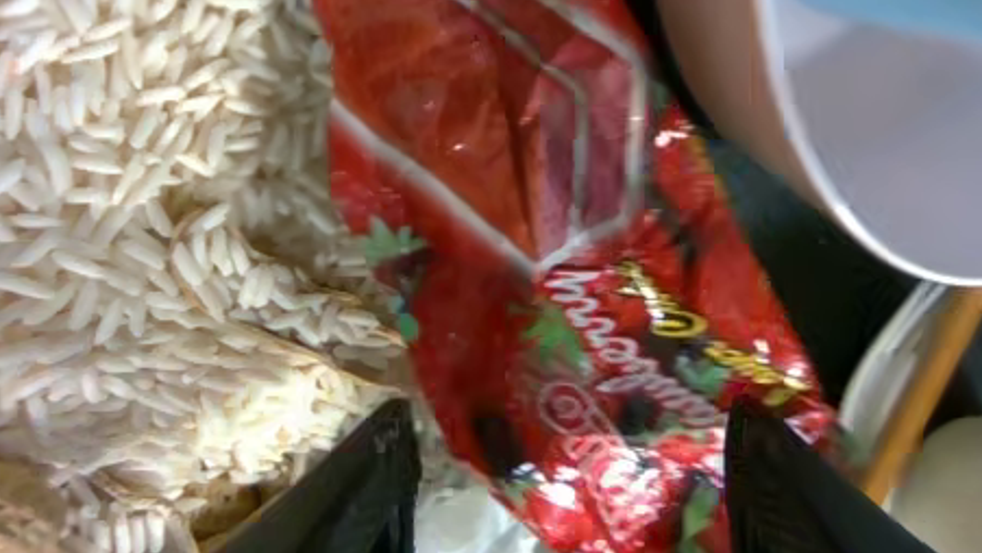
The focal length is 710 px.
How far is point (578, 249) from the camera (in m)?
0.10
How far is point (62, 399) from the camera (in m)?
0.09
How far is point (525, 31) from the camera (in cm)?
10.1
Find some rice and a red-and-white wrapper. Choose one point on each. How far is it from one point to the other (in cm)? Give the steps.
Rice: pixel (55, 118), depth: about 8.6 cm
Red-and-white wrapper: pixel (530, 183), depth: about 10.1 cm
Gap across the image: about 5.8 cm
Depth gap = 10.1 - 8.6 = 1.5 cm
Total distance = sqrt(gap across the image^2 + depth gap^2) = sqrt(5.8^2 + 1.5^2) = 6.0 cm
